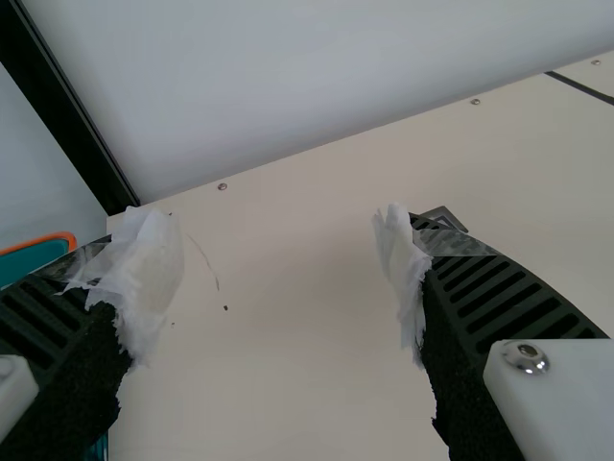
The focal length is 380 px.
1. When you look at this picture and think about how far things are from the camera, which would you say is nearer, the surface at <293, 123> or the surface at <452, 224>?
surface at <452, 224>
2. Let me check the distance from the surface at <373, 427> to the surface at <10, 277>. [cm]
46.2
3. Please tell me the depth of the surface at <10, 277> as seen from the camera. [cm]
46.0
